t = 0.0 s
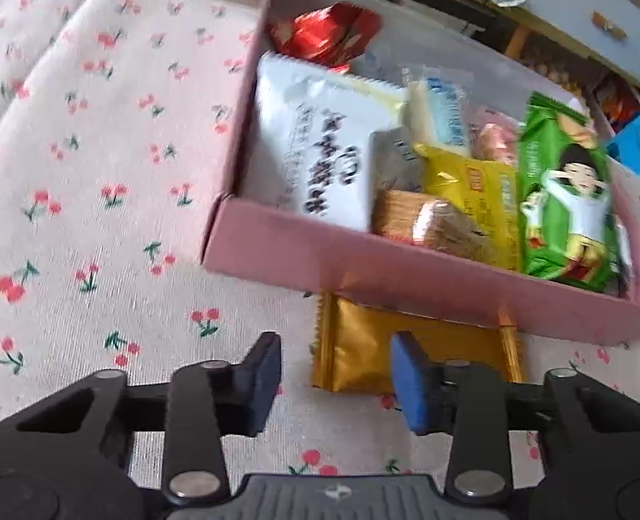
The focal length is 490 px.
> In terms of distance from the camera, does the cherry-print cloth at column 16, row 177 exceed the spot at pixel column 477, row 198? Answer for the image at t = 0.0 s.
no
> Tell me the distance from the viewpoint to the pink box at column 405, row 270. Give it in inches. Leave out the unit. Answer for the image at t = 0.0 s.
7.1
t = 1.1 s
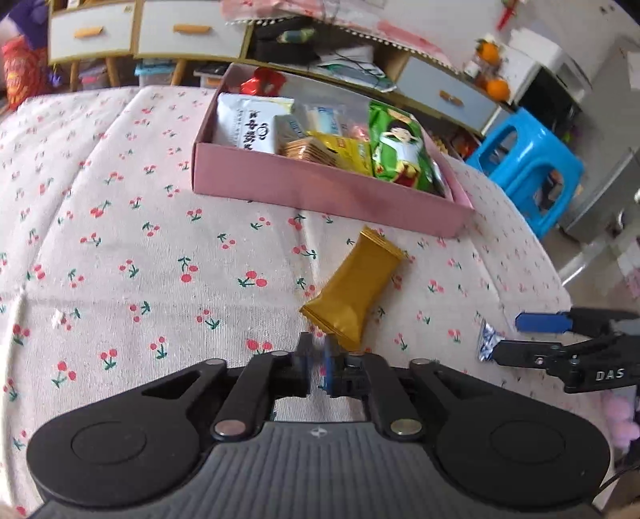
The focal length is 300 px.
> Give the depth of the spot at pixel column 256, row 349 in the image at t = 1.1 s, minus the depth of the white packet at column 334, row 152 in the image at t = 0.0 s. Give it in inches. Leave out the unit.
-1.0
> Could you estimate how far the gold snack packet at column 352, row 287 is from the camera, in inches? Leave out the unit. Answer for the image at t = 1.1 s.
7.4
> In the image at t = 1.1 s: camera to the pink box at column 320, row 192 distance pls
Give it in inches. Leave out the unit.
8.6
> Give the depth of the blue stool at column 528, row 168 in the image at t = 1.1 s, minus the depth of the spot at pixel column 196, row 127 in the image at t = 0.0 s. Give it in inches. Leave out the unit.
20.2
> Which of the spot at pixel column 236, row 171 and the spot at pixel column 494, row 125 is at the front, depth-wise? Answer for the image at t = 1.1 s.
spot at pixel column 236, row 171
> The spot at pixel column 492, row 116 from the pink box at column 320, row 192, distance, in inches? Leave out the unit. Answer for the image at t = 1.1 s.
48.3
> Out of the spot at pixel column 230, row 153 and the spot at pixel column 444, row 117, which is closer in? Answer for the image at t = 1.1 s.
spot at pixel column 230, row 153
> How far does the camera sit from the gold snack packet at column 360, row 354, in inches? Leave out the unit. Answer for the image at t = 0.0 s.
7.1
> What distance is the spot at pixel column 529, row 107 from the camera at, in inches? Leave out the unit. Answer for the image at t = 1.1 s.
35.9
